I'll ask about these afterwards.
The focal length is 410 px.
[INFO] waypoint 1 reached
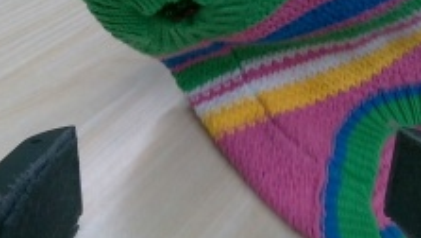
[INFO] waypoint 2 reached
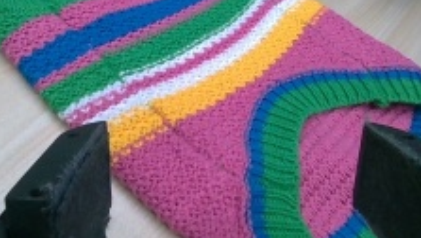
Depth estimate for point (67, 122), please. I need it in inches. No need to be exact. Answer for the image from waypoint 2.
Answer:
~7 in
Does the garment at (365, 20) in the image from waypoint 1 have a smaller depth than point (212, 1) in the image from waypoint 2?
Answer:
yes
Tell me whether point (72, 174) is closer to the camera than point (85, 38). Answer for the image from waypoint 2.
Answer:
yes
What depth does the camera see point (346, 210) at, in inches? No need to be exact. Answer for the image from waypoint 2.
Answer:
~7 in
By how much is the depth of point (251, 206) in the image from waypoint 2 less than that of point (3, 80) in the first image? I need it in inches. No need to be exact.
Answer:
3 in
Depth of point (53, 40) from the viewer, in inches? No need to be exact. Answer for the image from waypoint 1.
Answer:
~10 in
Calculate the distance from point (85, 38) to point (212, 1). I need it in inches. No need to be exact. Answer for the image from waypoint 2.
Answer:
~3 in
